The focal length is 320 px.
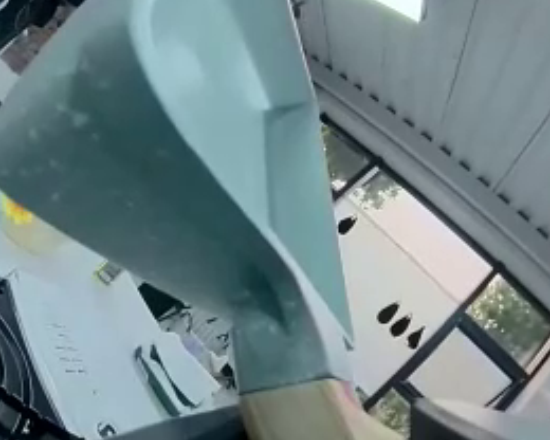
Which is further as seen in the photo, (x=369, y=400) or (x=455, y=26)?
(x=369, y=400)

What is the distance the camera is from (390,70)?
2749mm

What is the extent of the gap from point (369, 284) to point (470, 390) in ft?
4.581

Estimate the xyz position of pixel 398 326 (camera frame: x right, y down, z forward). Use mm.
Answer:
(1123, 994, 2706)

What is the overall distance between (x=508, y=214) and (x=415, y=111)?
133.3 centimetres

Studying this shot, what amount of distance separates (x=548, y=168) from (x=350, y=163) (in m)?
2.037

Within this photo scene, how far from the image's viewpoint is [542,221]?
2167mm

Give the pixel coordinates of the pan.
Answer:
(176, 106)

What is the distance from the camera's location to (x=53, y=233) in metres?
0.564

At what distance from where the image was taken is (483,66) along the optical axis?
180.3 centimetres

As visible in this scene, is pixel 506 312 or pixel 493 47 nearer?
pixel 493 47

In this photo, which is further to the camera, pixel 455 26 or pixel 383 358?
pixel 383 358

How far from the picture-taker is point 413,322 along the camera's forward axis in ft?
8.792

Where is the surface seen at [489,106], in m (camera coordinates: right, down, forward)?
(1.552, -0.885, 1.991)

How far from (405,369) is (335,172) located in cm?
216.3

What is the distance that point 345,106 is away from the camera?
11.592ft

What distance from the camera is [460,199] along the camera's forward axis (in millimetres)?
2764

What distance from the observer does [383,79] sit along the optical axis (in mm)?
2910
